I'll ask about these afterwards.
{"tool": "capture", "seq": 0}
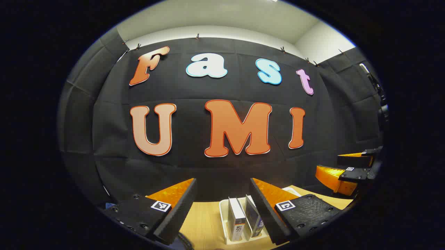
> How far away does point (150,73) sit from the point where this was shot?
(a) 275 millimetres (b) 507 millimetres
b
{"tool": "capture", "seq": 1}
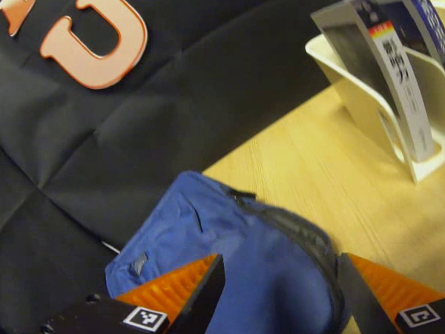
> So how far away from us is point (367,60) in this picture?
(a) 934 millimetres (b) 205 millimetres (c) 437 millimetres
b
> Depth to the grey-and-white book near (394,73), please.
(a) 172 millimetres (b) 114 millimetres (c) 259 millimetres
a
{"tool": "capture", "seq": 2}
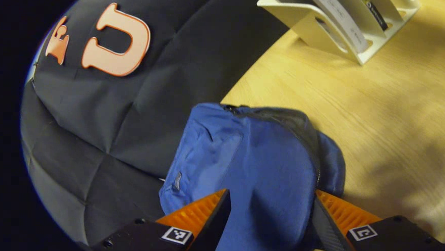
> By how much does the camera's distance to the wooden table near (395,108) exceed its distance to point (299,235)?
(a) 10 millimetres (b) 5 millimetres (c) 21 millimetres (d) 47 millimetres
c
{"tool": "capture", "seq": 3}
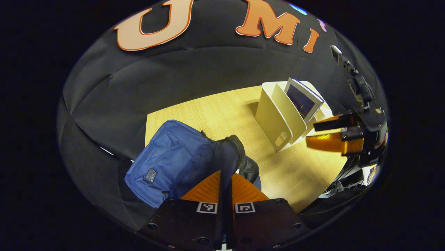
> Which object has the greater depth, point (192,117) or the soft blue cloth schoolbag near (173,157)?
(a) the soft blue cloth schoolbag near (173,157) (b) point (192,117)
b
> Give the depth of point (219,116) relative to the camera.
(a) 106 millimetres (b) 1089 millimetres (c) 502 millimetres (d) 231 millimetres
c
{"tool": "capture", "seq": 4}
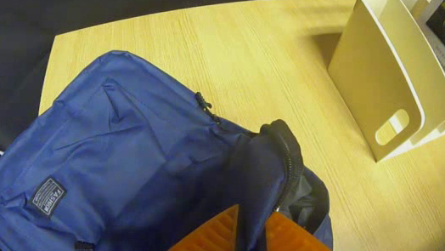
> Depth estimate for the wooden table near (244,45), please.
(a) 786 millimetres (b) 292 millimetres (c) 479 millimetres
c
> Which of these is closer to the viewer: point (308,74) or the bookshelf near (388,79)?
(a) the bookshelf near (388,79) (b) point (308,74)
a
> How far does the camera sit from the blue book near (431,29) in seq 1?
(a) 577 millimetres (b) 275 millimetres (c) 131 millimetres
c
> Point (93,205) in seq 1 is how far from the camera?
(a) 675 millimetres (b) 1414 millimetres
a
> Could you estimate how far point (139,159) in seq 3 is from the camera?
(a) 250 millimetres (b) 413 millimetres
a
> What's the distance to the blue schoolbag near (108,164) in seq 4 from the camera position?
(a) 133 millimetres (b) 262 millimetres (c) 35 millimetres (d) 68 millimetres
b
